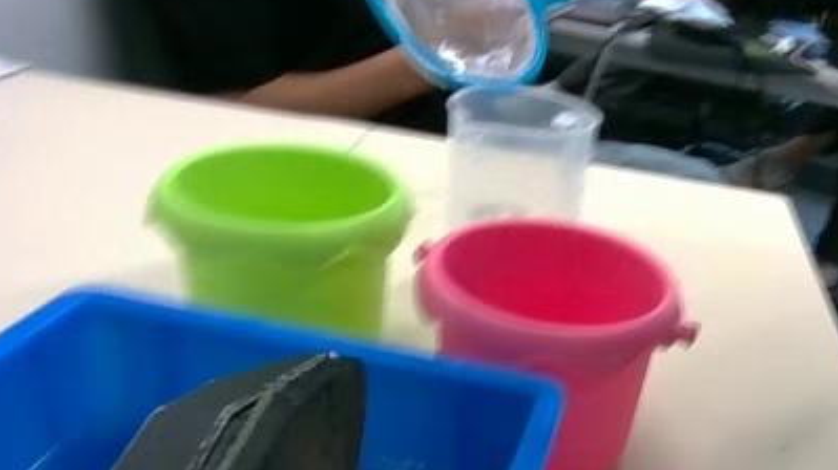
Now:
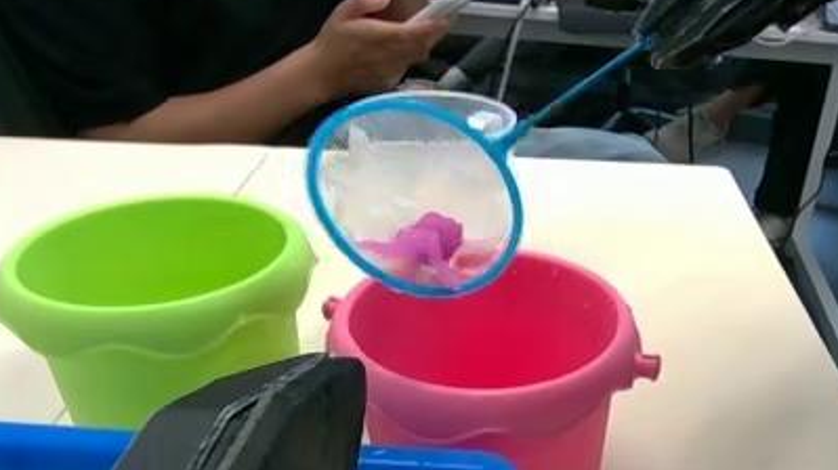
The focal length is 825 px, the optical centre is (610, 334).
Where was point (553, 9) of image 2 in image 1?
[642, 36]
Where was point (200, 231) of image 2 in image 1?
[316, 178]
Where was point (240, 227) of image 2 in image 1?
[354, 177]
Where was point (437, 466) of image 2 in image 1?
[498, 382]
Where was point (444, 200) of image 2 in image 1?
[531, 169]
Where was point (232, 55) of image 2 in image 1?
[344, 42]
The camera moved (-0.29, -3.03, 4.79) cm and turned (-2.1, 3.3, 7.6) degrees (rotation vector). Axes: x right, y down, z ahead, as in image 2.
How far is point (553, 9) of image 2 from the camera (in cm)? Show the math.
In image 1: (642, 36)
Lens distortion: small
With the camera's turn undone = (642, 36) rotated by (2.1, -3.3, -7.6) degrees = (552, 3)
Disparity in y = 3 - 9 = -6 px, too small to triangulate
Depth by eye ≈ 117.9 cm
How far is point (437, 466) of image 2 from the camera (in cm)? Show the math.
In image 1: (498, 382)
Lens distortion: small
With the camera's turn undone = (498, 382) rotated by (2.1, -3.3, -7.6) degrees = (455, 370)
Disparity in y = 370 - 466 = -96 px
Pixels from centre = 370 - 334 = 36 px
Depth = (focal length * move down - pixels from centre * move ahead) / disparity = (825 * (-3.03) - 36 * 4.79) / (-96) = (-2499.75 - 172.44) / (-96) = -2672.19 / (-96) = 27.8 cm
